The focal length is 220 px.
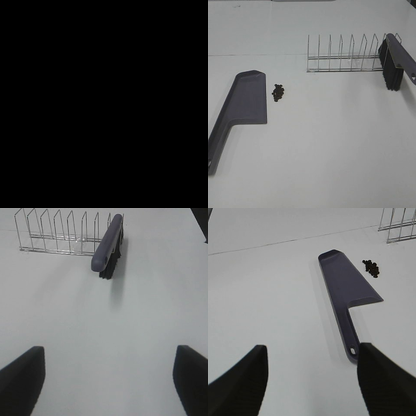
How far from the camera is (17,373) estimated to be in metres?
0.090

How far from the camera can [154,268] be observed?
60.7 centimetres

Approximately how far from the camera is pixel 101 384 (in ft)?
1.228

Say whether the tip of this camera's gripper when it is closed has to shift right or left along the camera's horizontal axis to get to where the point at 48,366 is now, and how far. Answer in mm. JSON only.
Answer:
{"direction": "left", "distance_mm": 102}

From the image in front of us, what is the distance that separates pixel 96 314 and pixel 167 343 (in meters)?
0.162

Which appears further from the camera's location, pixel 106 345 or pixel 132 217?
pixel 132 217

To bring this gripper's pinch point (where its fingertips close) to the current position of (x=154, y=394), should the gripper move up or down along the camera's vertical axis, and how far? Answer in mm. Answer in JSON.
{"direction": "down", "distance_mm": 109}

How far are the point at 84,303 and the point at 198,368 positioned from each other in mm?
422

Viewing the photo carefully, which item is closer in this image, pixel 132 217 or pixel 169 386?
pixel 169 386

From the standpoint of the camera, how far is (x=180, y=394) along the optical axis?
0.115 metres

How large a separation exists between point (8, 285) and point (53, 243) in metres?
0.220

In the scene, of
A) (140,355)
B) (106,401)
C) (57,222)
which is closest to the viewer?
(106,401)

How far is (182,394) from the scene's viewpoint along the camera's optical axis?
11.3 cm

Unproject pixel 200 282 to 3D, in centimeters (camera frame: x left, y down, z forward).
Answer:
(-25.3, -7.8, 56.5)

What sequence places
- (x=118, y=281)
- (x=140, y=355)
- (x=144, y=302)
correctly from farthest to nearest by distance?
(x=118, y=281), (x=144, y=302), (x=140, y=355)

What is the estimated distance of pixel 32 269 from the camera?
58.6 centimetres

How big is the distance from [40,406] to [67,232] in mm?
558

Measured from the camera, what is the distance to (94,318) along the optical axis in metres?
0.474

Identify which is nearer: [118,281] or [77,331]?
[77,331]

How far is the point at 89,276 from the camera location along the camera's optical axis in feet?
1.885

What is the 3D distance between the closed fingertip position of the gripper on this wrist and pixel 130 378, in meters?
0.278

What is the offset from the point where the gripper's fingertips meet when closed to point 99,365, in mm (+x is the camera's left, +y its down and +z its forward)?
(11, 69, 277)

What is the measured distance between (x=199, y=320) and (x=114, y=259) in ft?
0.887

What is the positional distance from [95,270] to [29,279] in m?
0.241

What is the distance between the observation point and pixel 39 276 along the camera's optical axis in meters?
0.569

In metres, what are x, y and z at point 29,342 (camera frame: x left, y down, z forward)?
(0.144, 0.060, 0.427)

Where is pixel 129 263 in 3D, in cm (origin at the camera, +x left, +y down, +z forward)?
(-7.4, -14.0, 61.9)
